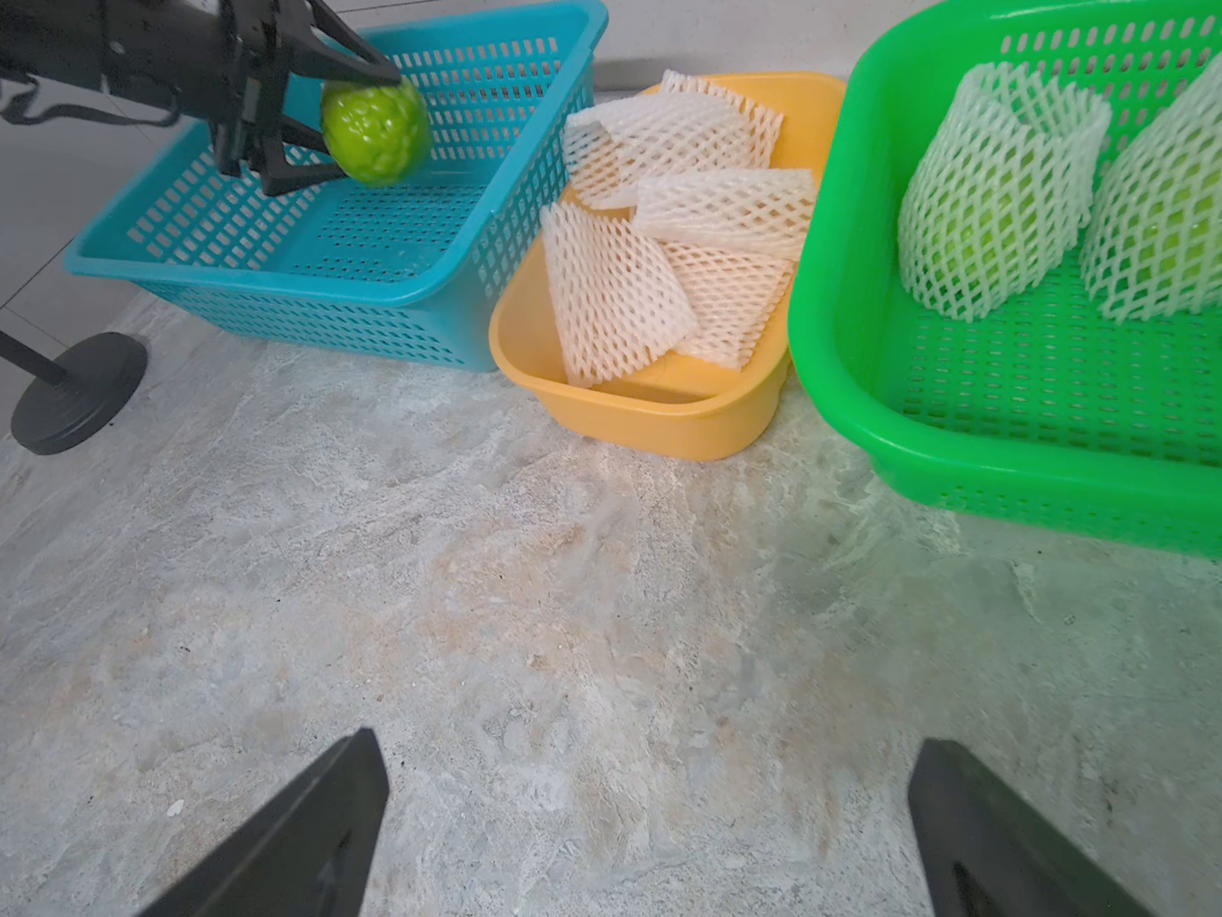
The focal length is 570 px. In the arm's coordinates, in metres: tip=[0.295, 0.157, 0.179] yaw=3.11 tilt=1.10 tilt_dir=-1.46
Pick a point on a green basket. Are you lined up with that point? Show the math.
Green basket: at (1090, 464)
Going straight down, the gripper lands at: (754, 827)
Error right in the image ≈ 0.118 m
Error up in the image ≈ 0.080 m
Image right, in the arm's axes = (cos(yaw), sin(yaw)) = (cos(3.11), sin(3.11)) = (-1.000, 0.032)
Image up, in the arm's axes = (-sin(yaw), cos(yaw)) = (-0.032, -1.000)
Move = error right × image right + error up × image up = 0.118 × (-1.000, 0.032) + 0.080 × (-0.032, -1.000) = (-0.121, -0.076) m
New position = tip + move = (0.295, 0.157) + (-0.121, -0.076) = (0.174, 0.081) m
Distance to move = √((-0.121)² + (-0.076)²) = 0.143 m
Lined up (within 0.02 m)? 0.143 ≥ 0.02, so no
